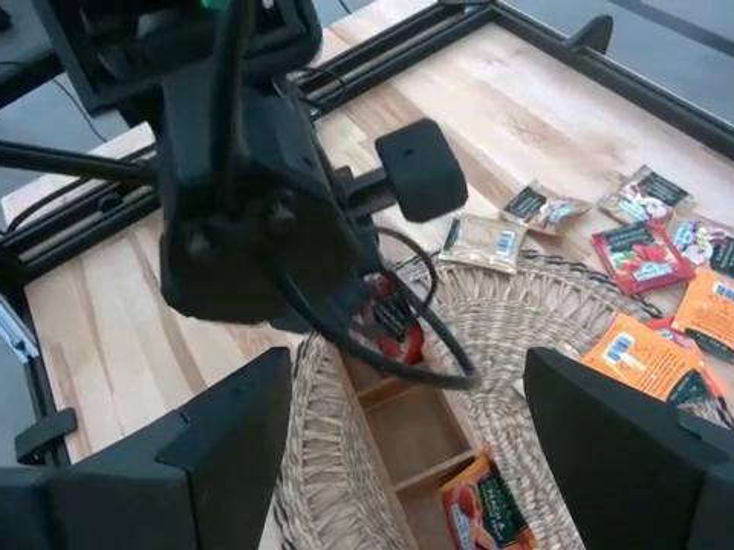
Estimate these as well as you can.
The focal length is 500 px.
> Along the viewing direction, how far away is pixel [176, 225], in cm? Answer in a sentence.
Along the camera's viewing axis, pixel [176, 225] is 14.1 cm out.
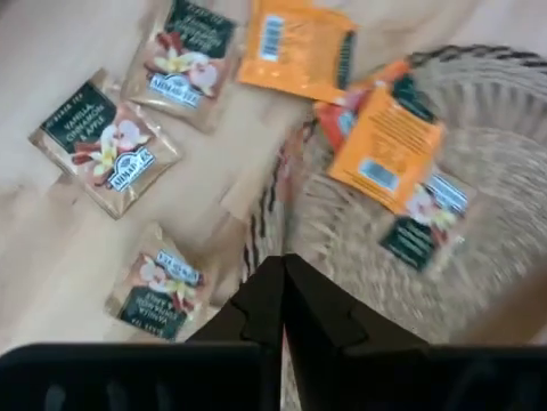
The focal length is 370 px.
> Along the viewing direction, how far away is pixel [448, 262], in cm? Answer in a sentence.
Along the camera's viewing axis, pixel [448, 262] is 29.5 cm out.
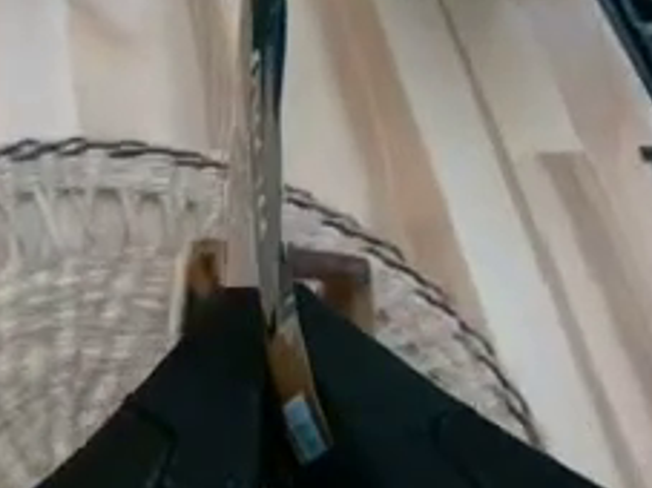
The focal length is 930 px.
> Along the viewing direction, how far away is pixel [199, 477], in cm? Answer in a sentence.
Along the camera's viewing axis, pixel [199, 477] is 6.4 cm out.
